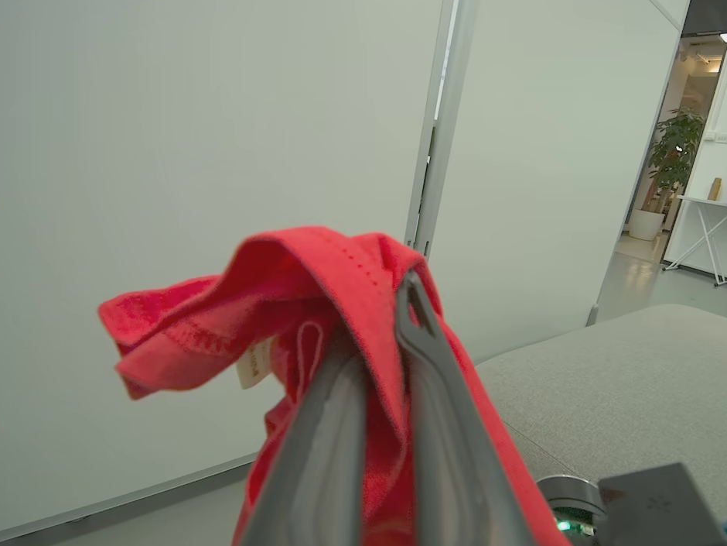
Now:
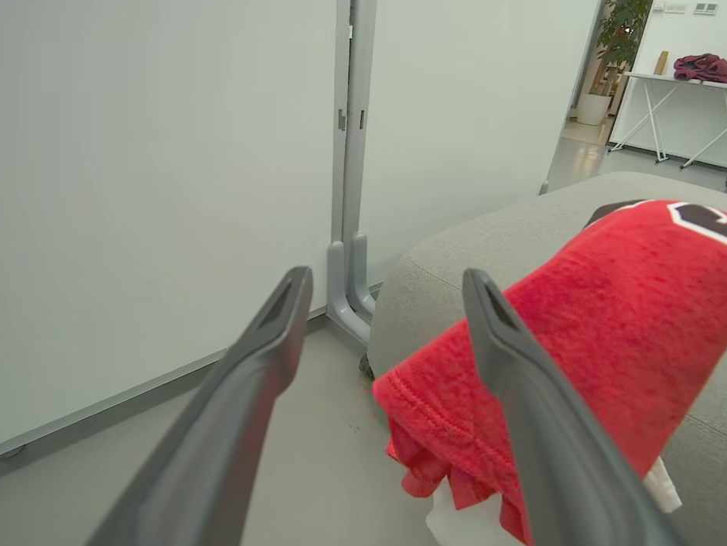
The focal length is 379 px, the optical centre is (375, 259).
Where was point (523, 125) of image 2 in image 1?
[573, 253]
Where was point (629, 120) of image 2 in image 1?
[684, 240]
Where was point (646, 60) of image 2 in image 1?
[699, 186]
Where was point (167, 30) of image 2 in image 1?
[285, 182]
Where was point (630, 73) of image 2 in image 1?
[683, 197]
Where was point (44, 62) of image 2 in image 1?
[194, 204]
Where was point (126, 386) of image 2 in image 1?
[187, 469]
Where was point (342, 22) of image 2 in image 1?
[417, 174]
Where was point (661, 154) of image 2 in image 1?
[720, 277]
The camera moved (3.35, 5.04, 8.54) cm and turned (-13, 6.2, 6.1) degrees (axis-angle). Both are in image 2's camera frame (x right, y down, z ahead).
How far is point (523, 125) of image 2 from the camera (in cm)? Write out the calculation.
Same point in image 1: (573, 253)
Lens distortion: small
With the camera's turn undone = (573, 253) rotated by (13, -6.2, -6.1) degrees = (523, 149)
Parallax in y = 149 - 125 = 24 px
Pixels from centre = 149 - 259 = -110 px
Depth = (focal length × move down - pixels from centre × move ahead) / parallax = (379 × 5.04 - (-110) × 8.54) / 24 = (1910.16 - (-939.4)) / 24 = 2849.56 / 24 = 118.7 cm
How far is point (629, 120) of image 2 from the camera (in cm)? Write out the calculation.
Same point in image 1: (684, 240)
Lens distortion: small
With the camera's turn undone = (684, 240) rotated by (13, -6.2, -6.1) degrees = (625, 126)
Parallax in y = 126 - 120 = 6 px, too small to triangulate
Estimated depth ≈ 369.4 cm
